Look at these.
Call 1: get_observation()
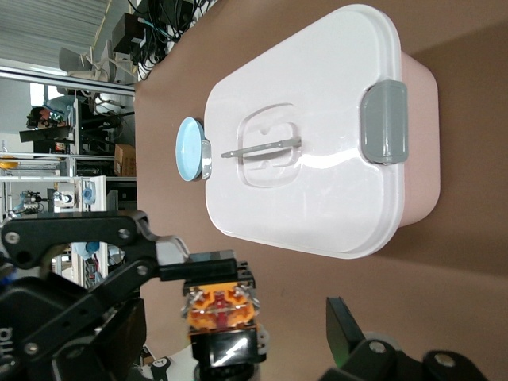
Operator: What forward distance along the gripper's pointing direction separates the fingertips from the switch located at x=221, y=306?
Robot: ~0.02m
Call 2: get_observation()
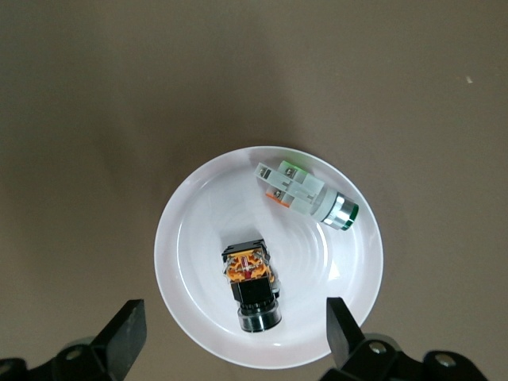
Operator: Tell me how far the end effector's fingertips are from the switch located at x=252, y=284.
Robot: ~0.07m
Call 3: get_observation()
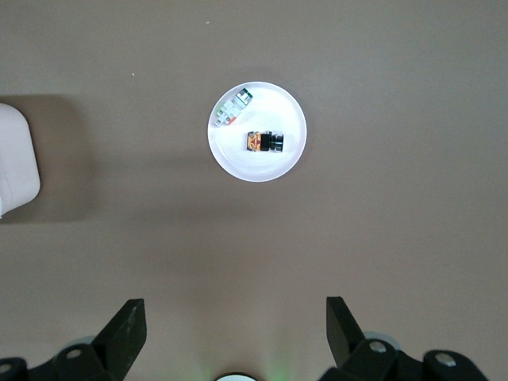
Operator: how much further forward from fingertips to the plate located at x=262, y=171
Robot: ~0.45m
